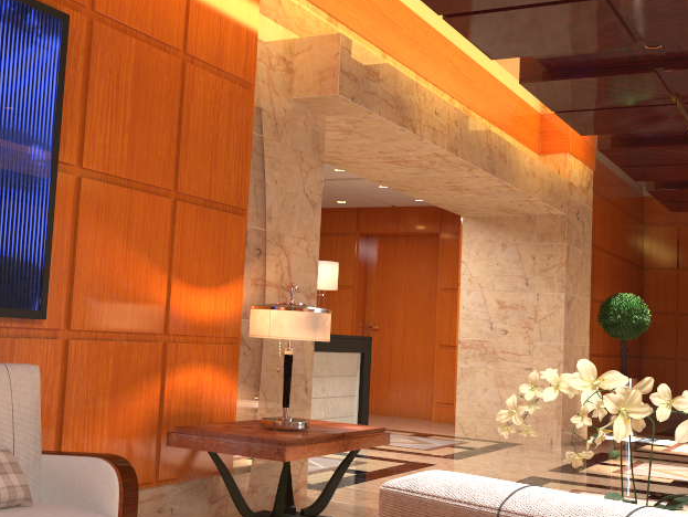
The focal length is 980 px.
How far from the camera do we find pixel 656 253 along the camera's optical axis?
59.9 ft

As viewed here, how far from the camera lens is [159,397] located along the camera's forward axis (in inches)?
211

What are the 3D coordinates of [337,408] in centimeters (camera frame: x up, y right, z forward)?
(-166, -8, 1091)

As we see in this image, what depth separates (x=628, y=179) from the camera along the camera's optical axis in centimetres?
1730

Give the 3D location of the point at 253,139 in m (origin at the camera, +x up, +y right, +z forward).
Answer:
(0.76, -0.58, 6.25)

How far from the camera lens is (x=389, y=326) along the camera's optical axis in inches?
580

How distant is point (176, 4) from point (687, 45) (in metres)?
3.94

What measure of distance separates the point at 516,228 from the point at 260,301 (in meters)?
6.53

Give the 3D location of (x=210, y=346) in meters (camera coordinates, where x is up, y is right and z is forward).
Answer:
(-0.52, -0.79, 5.75)

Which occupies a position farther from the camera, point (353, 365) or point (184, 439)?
point (353, 365)

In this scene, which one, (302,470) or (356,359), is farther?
(356,359)

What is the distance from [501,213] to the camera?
39.9 ft

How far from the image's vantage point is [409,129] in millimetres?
7638

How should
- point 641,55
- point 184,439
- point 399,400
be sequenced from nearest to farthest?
1. point 184,439
2. point 641,55
3. point 399,400

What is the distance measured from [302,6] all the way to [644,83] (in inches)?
117

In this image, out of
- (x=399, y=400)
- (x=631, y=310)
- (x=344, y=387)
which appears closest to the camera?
(x=344, y=387)

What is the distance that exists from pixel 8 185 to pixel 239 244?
201cm

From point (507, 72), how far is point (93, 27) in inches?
278

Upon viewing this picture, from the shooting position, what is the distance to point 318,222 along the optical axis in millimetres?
7067

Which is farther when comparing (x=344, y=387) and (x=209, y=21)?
(x=344, y=387)

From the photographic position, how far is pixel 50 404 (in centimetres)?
455

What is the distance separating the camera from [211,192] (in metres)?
5.75

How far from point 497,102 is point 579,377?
329 inches
